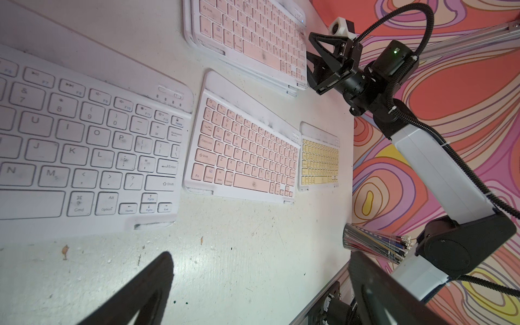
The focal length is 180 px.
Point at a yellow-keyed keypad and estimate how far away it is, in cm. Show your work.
Position in the image: (320, 156)
Endpoints: (319, 183), (320, 143)
Size in the image = √((320 − 319)² + (183 − 143)²) = 40 px
Actual size ≈ 10.1 cm
Distance from the camera = focal length × actual size / size in the image = 180 × 10.1 / 40 = 45.5 cm
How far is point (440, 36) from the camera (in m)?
0.567
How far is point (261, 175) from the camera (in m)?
0.314
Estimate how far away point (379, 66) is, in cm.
38.3
